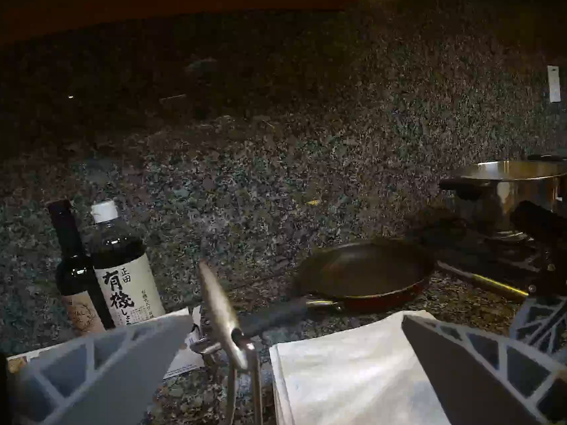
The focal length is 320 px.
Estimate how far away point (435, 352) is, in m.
0.092
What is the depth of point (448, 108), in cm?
70.0
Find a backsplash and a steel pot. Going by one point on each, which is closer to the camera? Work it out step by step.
Backsplash: pixel (250, 140), depth ~ 53.5 cm
Steel pot: pixel (490, 191), depth ~ 46.9 cm
Depths: 46.9 < 53.5
Closer: steel pot
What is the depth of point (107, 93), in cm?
43.4
